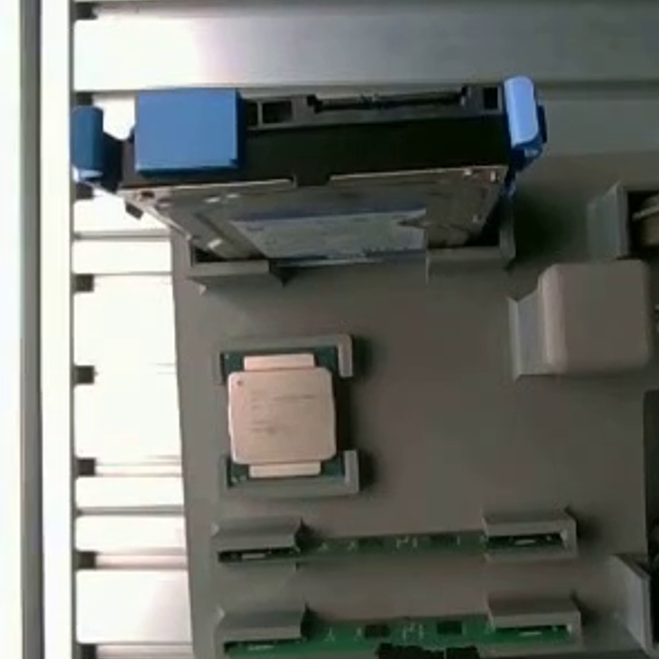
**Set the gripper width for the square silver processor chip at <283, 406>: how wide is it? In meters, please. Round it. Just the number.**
0.04

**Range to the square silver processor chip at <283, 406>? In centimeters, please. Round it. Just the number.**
36

